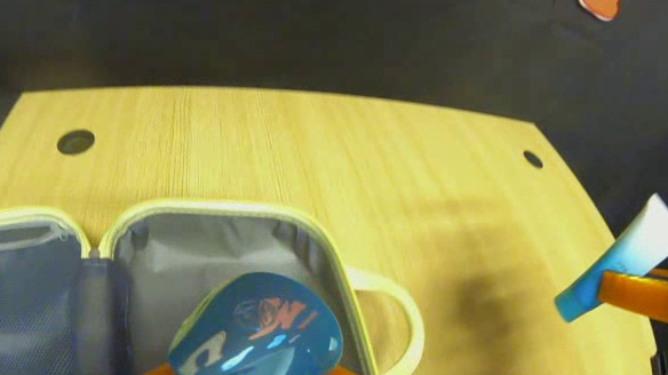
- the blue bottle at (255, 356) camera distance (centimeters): 8.4
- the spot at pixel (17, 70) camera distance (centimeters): 37.4
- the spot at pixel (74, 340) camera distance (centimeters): 20.0
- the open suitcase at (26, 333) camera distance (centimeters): 19.4
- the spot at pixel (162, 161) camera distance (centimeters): 43.1
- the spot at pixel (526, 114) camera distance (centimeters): 78.1
